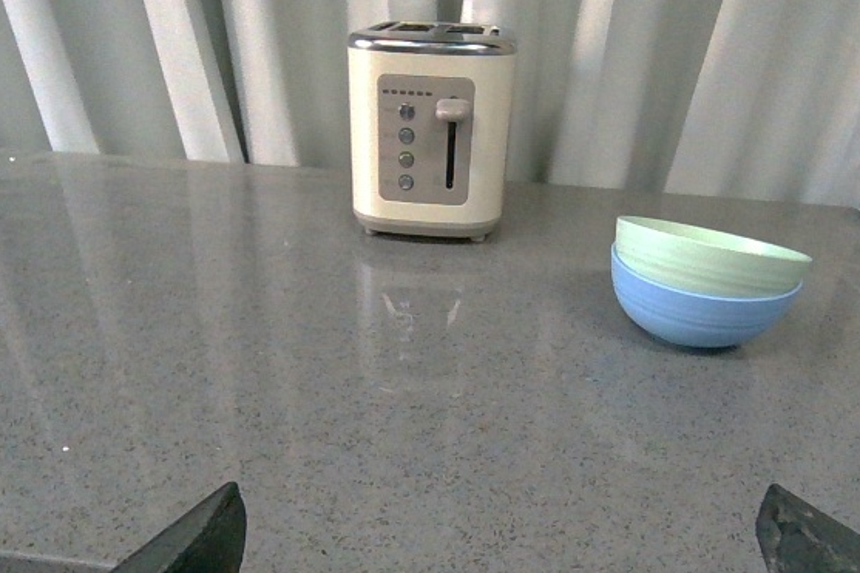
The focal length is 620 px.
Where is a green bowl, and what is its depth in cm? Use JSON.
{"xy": [680, 255], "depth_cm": 39.0}
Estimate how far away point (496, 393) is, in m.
0.39
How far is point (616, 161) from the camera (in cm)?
79.9
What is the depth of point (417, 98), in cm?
52.7
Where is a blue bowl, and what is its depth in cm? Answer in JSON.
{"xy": [687, 320], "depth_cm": 40.9}
